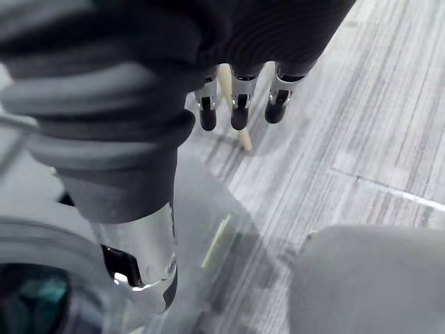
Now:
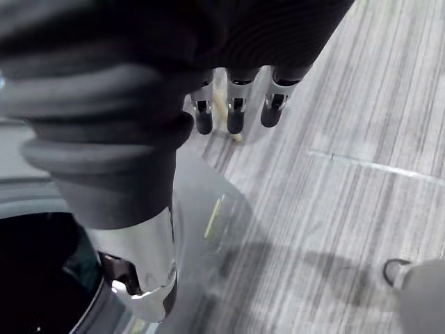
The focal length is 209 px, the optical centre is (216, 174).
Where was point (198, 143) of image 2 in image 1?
[202, 148]
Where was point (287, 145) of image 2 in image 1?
[304, 161]
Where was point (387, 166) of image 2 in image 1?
[421, 198]
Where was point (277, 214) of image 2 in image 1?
[288, 241]
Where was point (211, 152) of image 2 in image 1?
[215, 159]
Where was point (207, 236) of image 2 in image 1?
[204, 265]
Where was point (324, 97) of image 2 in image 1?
[350, 110]
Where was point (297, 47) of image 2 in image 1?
on the gripper
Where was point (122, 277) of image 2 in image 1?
on the gripper
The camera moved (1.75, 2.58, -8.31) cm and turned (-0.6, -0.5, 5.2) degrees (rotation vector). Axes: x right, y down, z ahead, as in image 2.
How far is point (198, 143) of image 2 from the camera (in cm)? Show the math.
Same point in image 1: (202, 148)
Lens distortion: small
With the camera's turn undone = (202, 148) rotated by (0.6, 0.5, -5.2) degrees = (201, 147)
Parallax in y = 147 - 143 = 4 px, too small to triangulate
Depth ~ 75.0 cm
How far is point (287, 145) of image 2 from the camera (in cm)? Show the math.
Same point in image 1: (304, 161)
Lens distortion: small
With the camera's turn undone = (304, 161) rotated by (0.6, 0.5, -5.2) degrees = (305, 151)
Parallax in x = 305 - 287 = 18 px
Pixels from centre = 305 - 216 = 89 px
Depth = (focal length * move right - pixels from centre * move ahead) / parallax = (209 * 1.75 - 89 * (-8.31)) / 18 = (365.75 - (-739.59)) / 18 = 1105.34 / 18 = 61.4 cm
